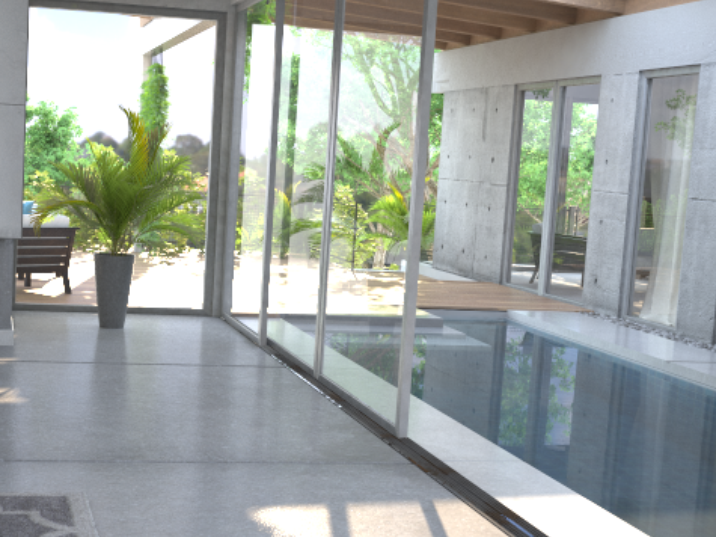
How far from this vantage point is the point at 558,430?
26.1 feet

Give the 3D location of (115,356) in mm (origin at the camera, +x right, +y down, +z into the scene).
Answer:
(-1701, 617, 9263)

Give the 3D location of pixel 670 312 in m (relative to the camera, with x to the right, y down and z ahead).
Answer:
(2.95, 0.43, 12.93)

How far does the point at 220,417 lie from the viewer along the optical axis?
7.37 metres

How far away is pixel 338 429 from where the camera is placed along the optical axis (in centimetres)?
726

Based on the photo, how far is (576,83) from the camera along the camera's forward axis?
1507 centimetres

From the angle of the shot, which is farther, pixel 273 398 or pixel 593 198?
pixel 593 198

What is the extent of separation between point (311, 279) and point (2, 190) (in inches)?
90.3

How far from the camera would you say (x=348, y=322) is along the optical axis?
815 centimetres

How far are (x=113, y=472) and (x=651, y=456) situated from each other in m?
3.08

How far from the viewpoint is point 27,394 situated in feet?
25.1

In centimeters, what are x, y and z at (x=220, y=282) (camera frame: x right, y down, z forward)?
(-123, 13, 1194)

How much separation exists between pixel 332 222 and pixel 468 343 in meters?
3.40

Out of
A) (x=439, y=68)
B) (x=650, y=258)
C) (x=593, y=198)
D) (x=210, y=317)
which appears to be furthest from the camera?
(x=439, y=68)

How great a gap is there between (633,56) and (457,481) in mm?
8460

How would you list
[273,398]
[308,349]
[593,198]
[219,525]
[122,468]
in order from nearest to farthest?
[219,525] → [122,468] → [273,398] → [308,349] → [593,198]

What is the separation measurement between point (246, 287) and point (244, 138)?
4.17 feet

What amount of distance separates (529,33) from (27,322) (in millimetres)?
8189

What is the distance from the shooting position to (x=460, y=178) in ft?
60.4

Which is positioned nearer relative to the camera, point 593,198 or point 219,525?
point 219,525

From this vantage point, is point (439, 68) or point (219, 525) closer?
point (219, 525)

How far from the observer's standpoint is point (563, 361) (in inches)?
431

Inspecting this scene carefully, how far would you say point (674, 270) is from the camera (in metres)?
12.9
